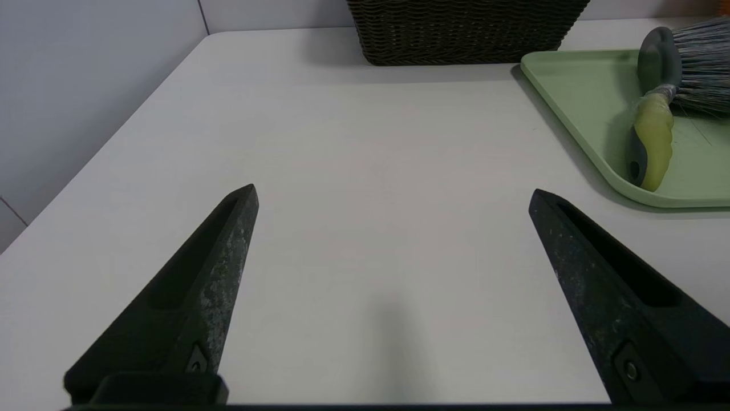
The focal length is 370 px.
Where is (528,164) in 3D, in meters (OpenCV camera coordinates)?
(0.134, -0.035, 0.298)

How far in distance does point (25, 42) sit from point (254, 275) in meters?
0.278

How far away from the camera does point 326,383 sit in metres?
0.179

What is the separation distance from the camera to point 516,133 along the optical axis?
333 millimetres

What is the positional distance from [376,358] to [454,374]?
0.039 meters

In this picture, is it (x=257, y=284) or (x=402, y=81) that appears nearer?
(x=257, y=284)

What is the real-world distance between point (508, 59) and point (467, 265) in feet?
1.074

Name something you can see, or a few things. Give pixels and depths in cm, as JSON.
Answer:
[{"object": "dark basket", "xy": [467, 31], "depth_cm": 41.2}, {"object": "brush", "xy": [672, 80], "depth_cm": 32.5}]

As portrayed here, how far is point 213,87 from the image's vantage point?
0.433m

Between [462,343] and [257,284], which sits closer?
[462,343]

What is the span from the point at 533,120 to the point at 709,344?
318mm

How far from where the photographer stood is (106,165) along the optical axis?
32.4 centimetres

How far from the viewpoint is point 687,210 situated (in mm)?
253

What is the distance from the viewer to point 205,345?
0.079 m

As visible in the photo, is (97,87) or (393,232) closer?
(393,232)

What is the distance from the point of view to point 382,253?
237 millimetres

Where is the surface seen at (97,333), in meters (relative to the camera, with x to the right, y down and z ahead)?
(-0.149, 0.070, 0.203)

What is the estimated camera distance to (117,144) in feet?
1.142
